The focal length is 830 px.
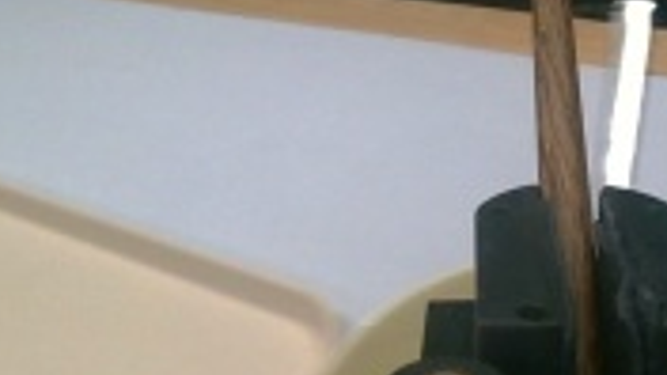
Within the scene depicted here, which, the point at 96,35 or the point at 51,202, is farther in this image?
the point at 96,35

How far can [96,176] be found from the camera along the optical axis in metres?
0.46

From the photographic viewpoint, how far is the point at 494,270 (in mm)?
82

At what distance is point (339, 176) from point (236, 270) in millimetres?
89

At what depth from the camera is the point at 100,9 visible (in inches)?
26.95

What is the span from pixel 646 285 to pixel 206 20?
22.57 inches

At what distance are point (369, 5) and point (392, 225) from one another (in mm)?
317

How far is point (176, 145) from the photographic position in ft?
1.55

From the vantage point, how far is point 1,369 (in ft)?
1.13

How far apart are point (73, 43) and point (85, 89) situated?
8.8 centimetres

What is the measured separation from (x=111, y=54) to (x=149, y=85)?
0.236 ft

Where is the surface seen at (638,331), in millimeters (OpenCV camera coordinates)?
(29, 14, 74)

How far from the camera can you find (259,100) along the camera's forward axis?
501 mm

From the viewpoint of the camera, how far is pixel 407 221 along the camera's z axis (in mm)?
368

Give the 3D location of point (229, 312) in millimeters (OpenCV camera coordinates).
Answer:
(-39, 50, 339)

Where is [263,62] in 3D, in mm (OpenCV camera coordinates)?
(-42, -79, 545)

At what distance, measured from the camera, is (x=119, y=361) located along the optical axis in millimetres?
331

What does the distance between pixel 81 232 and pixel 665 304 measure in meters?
0.36

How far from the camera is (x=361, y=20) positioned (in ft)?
2.04
